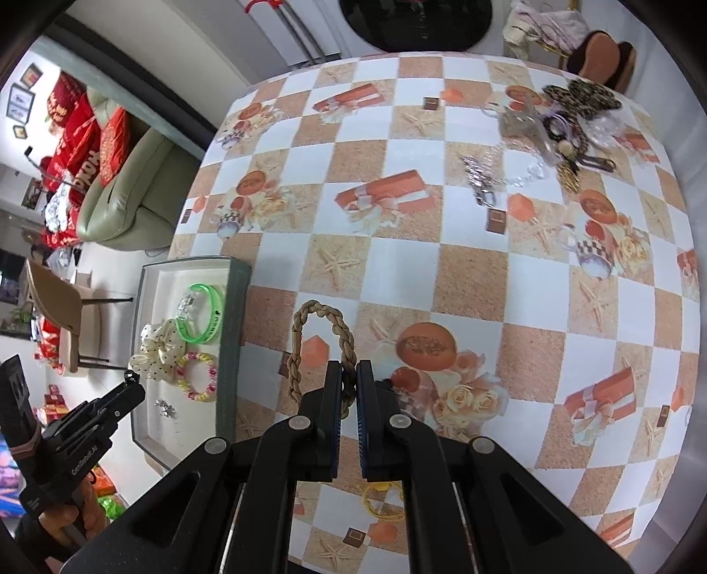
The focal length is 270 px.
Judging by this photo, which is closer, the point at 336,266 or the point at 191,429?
the point at 336,266

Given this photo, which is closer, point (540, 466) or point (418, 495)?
point (418, 495)

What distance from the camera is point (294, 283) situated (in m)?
0.281

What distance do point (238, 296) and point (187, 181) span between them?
1.048 metres

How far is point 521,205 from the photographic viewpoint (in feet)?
0.705

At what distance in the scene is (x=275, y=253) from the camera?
0.297 m

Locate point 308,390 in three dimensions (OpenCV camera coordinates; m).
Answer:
(-0.038, 0.087, 0.257)

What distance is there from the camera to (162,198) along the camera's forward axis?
84.2 cm

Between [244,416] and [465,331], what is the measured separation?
250mm

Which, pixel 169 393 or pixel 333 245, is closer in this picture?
pixel 333 245

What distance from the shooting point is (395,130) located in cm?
27.3

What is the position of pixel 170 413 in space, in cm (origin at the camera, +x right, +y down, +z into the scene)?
(-25.7, 16.3, 31.1)

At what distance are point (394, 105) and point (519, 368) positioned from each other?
13.02 inches

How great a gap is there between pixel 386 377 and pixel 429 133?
0.267m

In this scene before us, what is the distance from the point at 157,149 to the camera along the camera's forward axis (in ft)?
2.329

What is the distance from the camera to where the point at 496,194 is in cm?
22.5

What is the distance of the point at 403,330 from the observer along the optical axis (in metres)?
0.237

